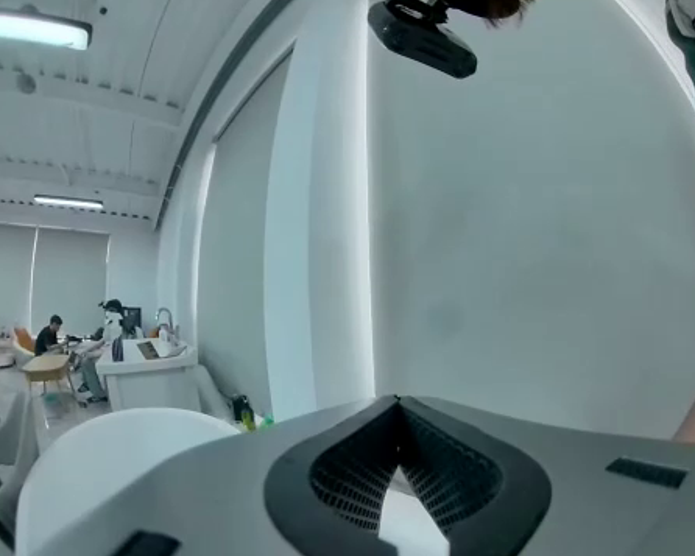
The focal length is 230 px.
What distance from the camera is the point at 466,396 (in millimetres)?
385

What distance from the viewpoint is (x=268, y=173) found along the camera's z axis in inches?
39.94

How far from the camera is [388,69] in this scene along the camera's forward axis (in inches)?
22.60

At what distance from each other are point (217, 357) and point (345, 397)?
1224 millimetres

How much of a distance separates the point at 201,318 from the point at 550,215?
1.99 meters

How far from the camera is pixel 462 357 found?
1.309 ft

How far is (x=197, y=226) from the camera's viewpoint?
1838mm

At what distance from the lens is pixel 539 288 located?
12.11 inches

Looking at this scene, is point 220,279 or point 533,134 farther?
point 220,279

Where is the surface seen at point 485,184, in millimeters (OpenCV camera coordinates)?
(255, -182, 380)

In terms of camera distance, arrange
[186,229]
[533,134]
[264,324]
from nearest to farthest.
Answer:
1. [533,134]
2. [264,324]
3. [186,229]

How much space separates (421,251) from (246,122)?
155.2 centimetres

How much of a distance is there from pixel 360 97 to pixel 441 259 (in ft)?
1.83

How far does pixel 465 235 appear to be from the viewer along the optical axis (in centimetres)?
40.7

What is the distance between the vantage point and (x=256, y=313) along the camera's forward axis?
1.00 meters

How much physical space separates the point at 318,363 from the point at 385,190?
42.2 centimetres

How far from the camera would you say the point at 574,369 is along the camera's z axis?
0.26 m

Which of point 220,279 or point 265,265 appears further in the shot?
point 220,279

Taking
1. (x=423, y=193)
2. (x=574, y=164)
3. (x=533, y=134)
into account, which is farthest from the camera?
(x=423, y=193)

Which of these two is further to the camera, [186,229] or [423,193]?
[186,229]

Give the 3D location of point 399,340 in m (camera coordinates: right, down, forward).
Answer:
(0.113, 0.139, 0.501)

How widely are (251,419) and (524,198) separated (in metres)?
1.30

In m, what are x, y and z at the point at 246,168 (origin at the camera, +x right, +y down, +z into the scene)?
(-0.562, -0.590, 1.219)
